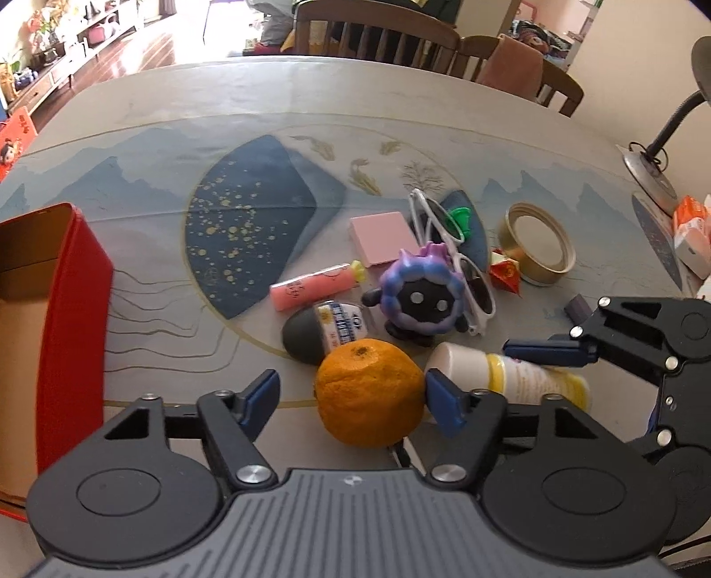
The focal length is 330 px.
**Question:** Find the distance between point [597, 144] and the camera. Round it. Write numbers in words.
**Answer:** Nineteen inches

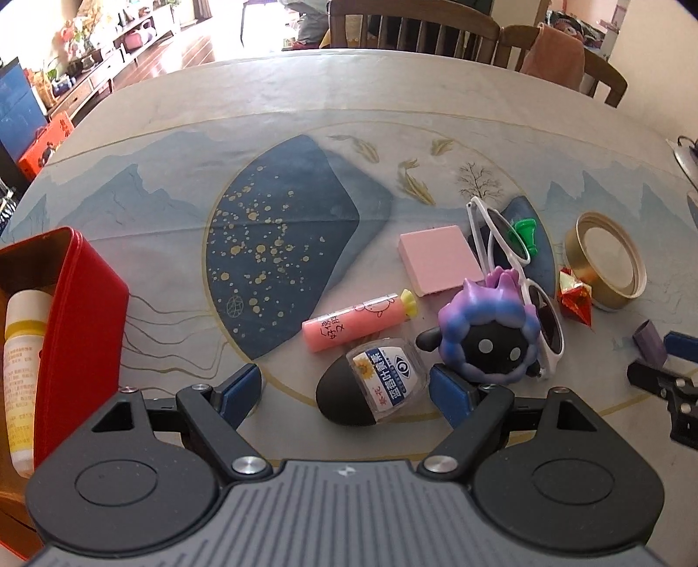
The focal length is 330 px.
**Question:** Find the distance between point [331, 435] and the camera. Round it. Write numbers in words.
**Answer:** Six inches

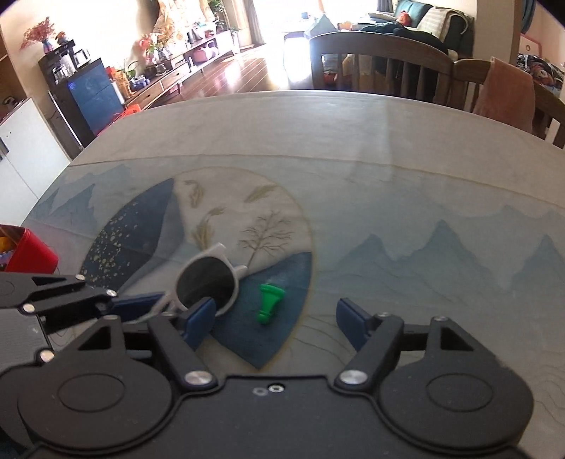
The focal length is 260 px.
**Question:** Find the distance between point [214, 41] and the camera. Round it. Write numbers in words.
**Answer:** One hundred fourteen inches

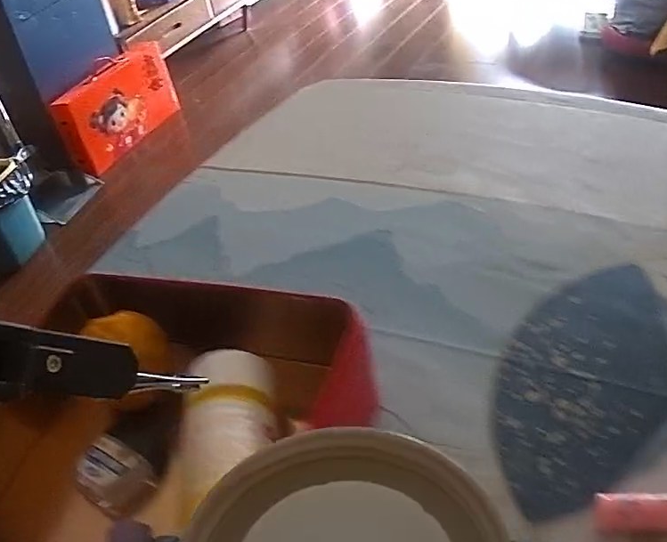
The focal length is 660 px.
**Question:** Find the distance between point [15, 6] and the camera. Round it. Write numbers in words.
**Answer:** Seventy-four inches

